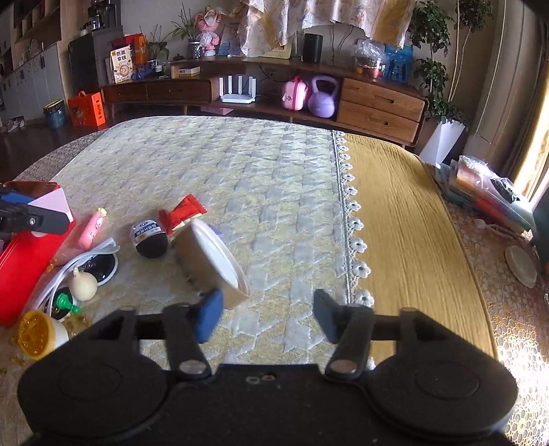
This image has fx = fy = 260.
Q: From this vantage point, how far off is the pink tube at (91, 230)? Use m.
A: About 0.24 m.
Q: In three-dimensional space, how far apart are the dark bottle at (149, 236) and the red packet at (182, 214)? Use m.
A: About 0.04 m.
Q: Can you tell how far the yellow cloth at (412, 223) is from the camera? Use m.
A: About 0.30 m.
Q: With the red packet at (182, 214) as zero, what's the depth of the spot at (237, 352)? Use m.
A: About -0.08 m.
